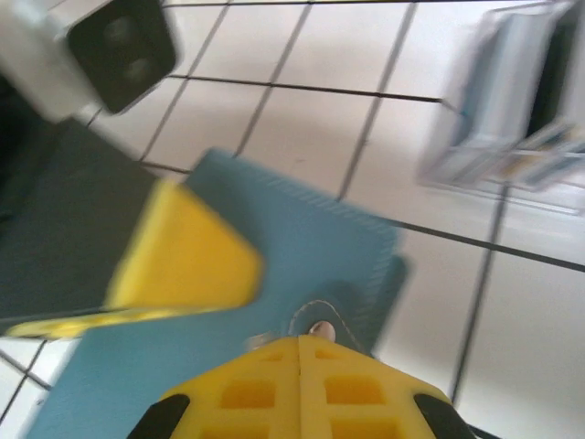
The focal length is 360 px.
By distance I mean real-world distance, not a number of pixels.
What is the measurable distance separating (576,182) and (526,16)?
0.320 ft

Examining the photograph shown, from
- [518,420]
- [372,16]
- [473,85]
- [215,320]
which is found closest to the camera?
[215,320]

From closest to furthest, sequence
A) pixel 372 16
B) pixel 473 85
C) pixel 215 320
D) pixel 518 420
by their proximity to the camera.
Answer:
1. pixel 215 320
2. pixel 518 420
3. pixel 473 85
4. pixel 372 16

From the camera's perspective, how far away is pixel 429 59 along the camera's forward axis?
27.8 cm

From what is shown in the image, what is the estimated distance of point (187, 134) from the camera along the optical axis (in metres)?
0.334

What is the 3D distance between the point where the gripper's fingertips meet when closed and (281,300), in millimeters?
19

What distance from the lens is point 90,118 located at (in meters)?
0.395

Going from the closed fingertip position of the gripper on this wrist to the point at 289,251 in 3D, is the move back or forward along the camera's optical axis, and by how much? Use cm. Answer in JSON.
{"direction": "forward", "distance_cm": 1.8}

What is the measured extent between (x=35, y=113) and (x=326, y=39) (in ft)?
0.906

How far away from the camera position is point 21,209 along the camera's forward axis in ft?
0.292

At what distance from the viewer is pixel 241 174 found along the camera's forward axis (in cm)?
11.9

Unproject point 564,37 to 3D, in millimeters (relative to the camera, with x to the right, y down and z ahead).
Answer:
(138, -94, 182)

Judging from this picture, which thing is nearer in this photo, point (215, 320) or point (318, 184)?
point (215, 320)

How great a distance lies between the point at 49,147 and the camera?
0.096m

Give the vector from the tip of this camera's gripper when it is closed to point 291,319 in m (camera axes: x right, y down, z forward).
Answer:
(-0.002, -0.006, 0.013)

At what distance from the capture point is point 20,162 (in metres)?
0.097

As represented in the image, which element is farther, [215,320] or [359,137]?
[359,137]

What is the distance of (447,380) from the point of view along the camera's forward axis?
0.196 metres

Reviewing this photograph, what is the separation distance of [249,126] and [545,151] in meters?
0.217

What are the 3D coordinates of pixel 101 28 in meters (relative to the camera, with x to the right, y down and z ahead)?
(-0.063, -0.065, 0.119)

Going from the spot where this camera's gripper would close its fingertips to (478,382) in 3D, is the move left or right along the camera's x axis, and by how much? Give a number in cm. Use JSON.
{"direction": "right", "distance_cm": 9.8}

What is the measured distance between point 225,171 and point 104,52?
0.198 ft

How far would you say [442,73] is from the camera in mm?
269

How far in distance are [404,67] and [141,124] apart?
254 mm

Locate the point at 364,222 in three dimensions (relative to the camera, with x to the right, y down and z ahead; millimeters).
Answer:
(23, 0, 113)

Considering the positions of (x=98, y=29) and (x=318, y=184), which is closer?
(x=98, y=29)

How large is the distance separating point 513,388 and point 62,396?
202 mm
